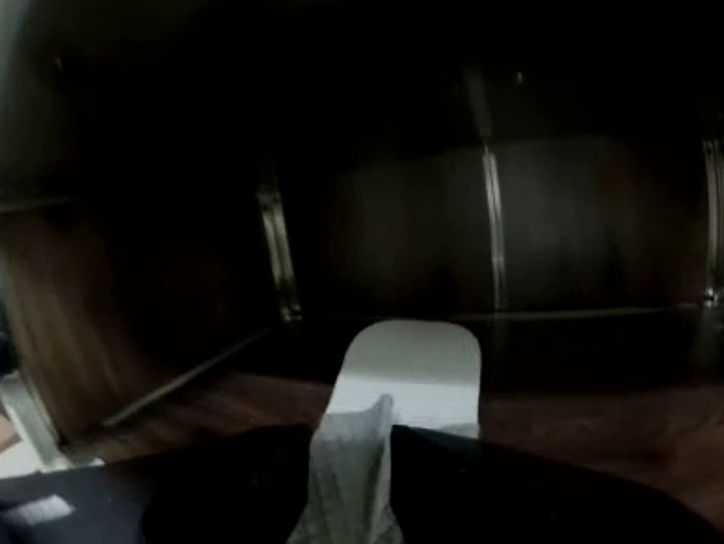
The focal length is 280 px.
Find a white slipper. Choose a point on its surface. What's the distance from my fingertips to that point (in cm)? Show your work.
Where the fingertips would meet: pixel (331, 422), depth ~ 10.7 cm
White slipper: pixel (402, 367), depth ~ 20.9 cm
Ahead = object depth - fingertip depth = 20.9 - 10.7 = 10.2 cm
Right of the fingertips ~ 4.8 cm
Down from the fingertips ~ 0.6 cm
Distance = sqrt(ahead**2 + right**2 + down**2) = sqrt(10.2**2 + 4.8**2 + 0.6**2) = 11.3 cm
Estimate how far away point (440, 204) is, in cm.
36.8
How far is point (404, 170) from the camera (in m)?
0.375
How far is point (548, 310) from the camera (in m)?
0.341
